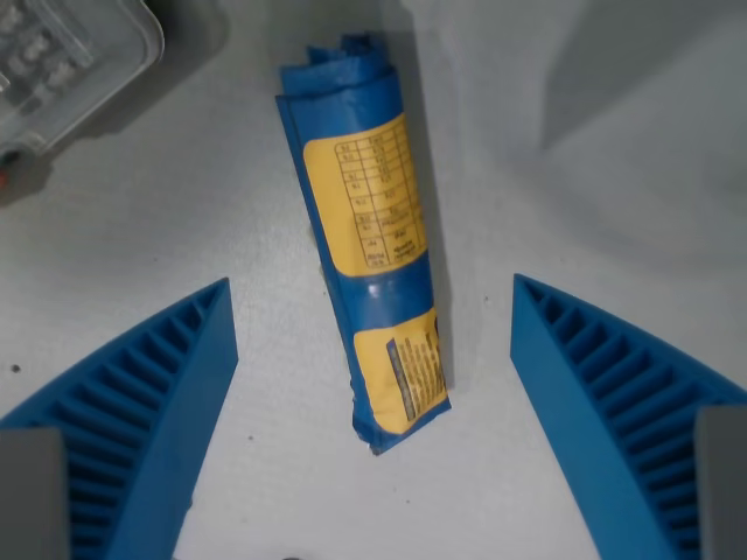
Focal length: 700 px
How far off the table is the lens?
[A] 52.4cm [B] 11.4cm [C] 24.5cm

C

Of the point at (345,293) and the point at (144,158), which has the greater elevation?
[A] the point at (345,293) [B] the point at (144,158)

A

